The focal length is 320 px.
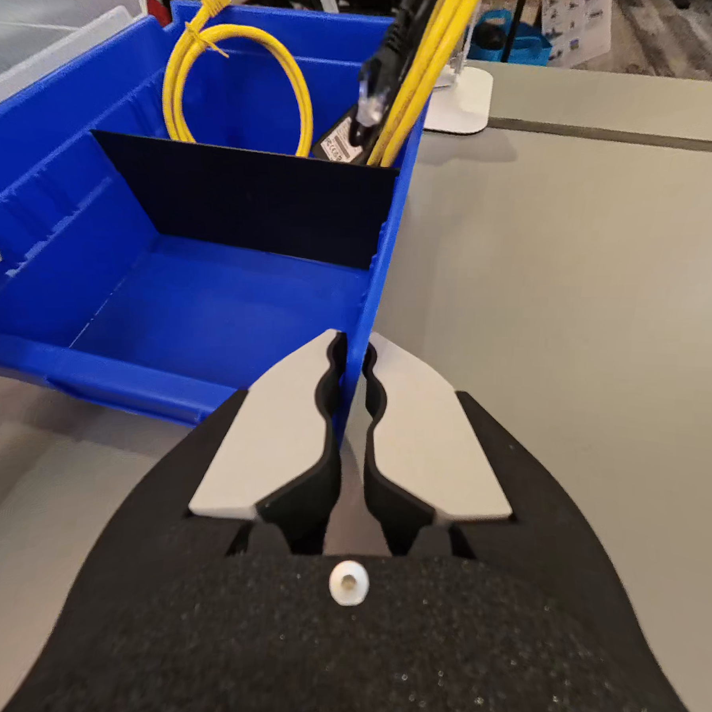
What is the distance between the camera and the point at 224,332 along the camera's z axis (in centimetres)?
21.7

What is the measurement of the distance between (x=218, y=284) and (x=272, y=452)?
0.199 meters

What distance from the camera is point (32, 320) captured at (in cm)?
18.6

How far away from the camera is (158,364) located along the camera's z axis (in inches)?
8.03

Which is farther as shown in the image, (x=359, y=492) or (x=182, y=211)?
(x=182, y=211)

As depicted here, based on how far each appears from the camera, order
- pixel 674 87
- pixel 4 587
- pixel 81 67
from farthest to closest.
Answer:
pixel 674 87, pixel 81 67, pixel 4 587

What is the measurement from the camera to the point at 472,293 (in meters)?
0.240

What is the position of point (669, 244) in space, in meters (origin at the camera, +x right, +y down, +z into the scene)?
(0.257, -0.091, 0.268)

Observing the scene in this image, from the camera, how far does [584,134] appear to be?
1.170 ft

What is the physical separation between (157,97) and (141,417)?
0.790 ft

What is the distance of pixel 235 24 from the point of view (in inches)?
9.88

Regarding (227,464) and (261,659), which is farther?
(227,464)

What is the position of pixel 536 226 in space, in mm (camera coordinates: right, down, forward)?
(154, -111, 279)

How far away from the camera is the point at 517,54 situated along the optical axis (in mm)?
1501

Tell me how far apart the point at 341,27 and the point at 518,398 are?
293 millimetres

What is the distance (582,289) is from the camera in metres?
0.242

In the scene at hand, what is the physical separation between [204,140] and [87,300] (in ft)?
0.584

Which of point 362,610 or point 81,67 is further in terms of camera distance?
point 81,67

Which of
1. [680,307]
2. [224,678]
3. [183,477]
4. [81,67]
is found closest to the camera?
[224,678]

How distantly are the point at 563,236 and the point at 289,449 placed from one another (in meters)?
0.299

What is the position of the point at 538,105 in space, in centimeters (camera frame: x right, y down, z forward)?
(21.5, -29.4, 38.6)

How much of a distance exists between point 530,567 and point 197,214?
27.3 centimetres

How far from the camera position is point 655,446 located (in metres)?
0.182
